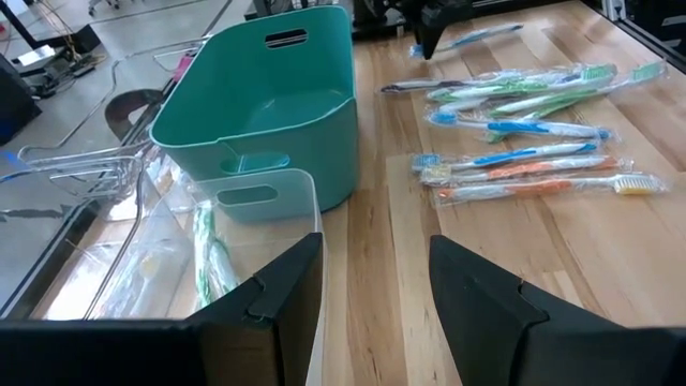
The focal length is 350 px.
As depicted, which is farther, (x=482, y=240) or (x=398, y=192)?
(x=398, y=192)

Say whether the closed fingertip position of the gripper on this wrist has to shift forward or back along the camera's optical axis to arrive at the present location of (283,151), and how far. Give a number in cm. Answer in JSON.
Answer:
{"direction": "forward", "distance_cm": 17.9}

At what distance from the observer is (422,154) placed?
15.12 inches

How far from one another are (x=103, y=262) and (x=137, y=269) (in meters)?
0.065

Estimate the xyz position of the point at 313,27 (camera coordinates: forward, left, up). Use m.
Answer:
(0.470, 0.043, 0.229)

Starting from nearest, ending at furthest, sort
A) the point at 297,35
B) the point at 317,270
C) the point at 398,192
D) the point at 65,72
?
the point at 317,270, the point at 398,192, the point at 297,35, the point at 65,72

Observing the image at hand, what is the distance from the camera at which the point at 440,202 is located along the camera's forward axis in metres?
0.351

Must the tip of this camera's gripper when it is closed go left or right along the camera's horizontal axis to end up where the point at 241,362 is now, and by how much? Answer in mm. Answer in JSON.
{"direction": "left", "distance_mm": 24}

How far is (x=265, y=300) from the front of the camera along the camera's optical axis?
65 mm

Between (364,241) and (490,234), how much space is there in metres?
0.115

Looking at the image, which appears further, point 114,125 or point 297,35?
point 114,125

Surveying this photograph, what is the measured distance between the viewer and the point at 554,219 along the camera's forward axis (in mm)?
313

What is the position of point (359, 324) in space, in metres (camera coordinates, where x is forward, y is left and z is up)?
(0.282, -0.012, -0.104)

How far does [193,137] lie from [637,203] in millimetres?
435

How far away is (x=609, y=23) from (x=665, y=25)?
197mm

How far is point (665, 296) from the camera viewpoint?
0.254m

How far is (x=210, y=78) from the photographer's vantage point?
0.435 meters

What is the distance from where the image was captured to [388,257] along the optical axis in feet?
1.043

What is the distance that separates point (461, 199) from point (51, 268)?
44.0 centimetres

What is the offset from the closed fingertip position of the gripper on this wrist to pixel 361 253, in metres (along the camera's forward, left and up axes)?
(0.217, -0.005, -0.035)

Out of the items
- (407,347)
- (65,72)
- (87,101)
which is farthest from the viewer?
(65,72)

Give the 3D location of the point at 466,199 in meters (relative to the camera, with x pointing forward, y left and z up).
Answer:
(0.345, -0.121, -0.004)

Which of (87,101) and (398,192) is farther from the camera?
(87,101)

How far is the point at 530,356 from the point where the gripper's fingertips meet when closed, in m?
0.057

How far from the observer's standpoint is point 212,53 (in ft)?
1.465

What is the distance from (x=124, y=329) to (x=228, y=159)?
27.5 centimetres

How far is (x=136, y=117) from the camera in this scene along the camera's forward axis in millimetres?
571
